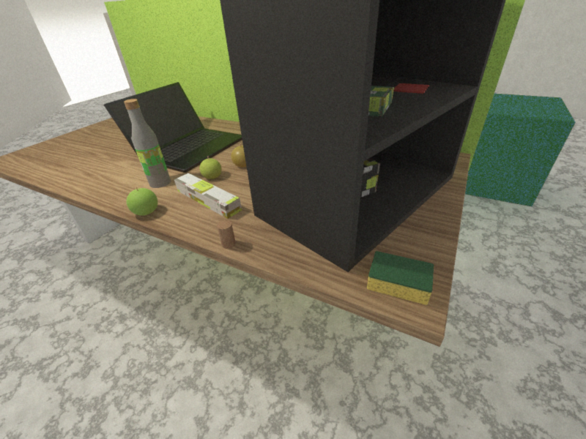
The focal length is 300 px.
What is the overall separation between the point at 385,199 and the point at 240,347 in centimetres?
78.4

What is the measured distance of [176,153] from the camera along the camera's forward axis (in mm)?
1010

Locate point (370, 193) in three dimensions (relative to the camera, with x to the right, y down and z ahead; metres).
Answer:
(0.189, -0.064, 0.733)

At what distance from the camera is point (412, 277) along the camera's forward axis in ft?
1.601

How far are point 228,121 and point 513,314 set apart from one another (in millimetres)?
1388

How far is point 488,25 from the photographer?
1.964ft

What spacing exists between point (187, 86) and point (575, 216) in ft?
6.921

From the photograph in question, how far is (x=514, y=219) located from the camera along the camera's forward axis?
1.634 meters

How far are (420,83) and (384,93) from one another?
22.6 cm

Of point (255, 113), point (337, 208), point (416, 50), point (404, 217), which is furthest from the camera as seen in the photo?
point (416, 50)

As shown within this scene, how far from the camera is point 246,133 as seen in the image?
582 mm

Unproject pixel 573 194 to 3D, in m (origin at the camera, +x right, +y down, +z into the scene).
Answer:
(1.685, -0.147, 1.793)

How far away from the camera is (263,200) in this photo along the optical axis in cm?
65.2

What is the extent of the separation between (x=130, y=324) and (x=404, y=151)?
4.017 ft

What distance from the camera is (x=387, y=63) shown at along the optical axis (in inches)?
30.50

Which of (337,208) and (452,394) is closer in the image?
(337,208)

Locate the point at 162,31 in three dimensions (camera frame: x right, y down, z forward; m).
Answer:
(-0.537, -0.772, 1.228)

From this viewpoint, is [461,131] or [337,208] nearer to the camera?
[337,208]

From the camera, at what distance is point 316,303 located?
4.131ft

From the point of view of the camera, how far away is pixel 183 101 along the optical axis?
113.8 centimetres

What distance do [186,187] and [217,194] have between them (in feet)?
0.353

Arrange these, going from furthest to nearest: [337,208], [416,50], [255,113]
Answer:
1. [416,50]
2. [255,113]
3. [337,208]

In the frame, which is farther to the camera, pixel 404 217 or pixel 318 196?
pixel 404 217
